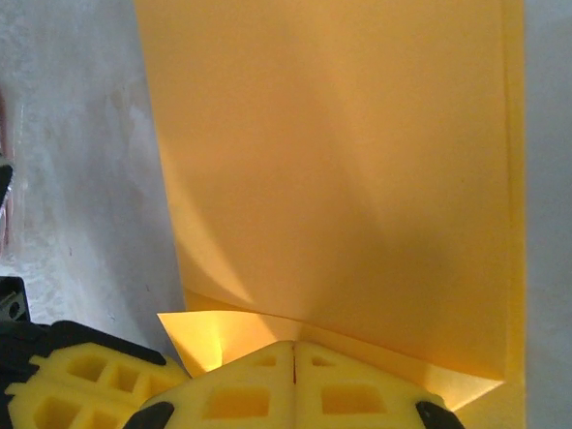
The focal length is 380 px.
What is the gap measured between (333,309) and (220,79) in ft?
0.213

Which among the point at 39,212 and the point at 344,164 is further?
the point at 39,212

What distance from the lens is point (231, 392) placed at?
7.1cm

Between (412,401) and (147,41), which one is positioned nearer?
(412,401)

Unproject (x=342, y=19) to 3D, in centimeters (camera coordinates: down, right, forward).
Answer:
(-3.7, 1.1, 7.2)

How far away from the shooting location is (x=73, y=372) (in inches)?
4.61

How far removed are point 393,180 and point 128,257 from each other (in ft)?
0.418

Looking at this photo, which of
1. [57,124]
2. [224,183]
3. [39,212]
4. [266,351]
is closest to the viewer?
[266,351]

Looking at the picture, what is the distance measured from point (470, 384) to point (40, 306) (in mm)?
326

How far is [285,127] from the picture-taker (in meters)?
0.087

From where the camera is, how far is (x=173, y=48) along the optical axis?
0.113m

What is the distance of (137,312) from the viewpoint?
0.163m

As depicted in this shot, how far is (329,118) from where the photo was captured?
78 millimetres

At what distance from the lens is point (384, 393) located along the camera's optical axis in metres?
0.066

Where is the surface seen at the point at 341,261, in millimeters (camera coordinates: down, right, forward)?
(10, 12, 81)

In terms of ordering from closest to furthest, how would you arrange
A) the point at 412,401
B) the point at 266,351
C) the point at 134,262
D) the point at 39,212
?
1. the point at 412,401
2. the point at 266,351
3. the point at 134,262
4. the point at 39,212

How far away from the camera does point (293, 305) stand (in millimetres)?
94

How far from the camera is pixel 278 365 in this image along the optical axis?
0.252ft

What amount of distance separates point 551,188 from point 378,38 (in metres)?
0.038

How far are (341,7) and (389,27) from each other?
1.2 cm

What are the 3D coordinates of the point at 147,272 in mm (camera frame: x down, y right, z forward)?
(23, -54, 150)

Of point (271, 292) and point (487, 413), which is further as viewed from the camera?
point (271, 292)

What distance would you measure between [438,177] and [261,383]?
49 mm
